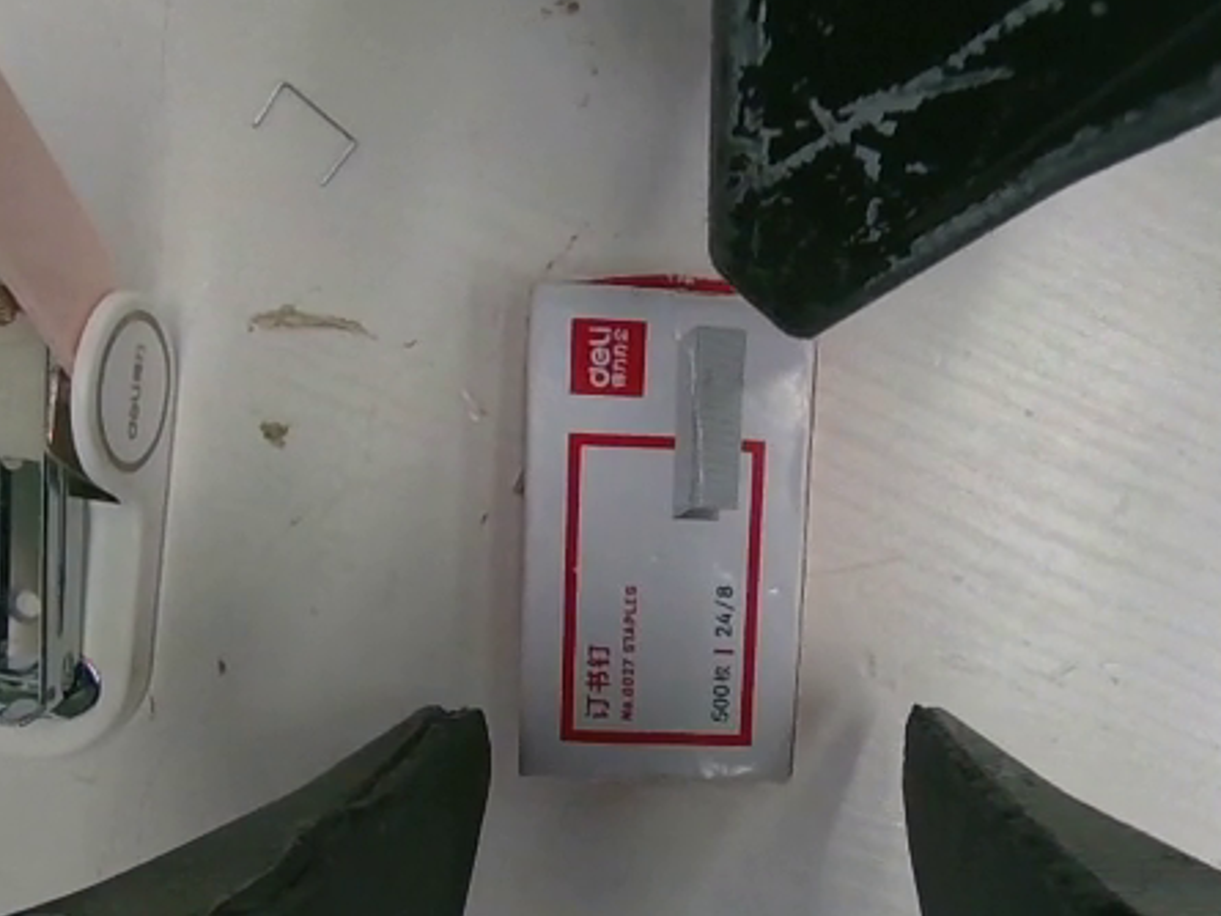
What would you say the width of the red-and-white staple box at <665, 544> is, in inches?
1.5 inches

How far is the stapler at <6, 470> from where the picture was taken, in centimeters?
13.6 centimeters

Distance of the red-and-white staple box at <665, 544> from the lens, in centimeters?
14.8 centimeters

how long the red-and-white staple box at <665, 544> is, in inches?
2.7 inches

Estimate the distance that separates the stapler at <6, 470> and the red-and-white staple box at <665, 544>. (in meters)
0.085 meters

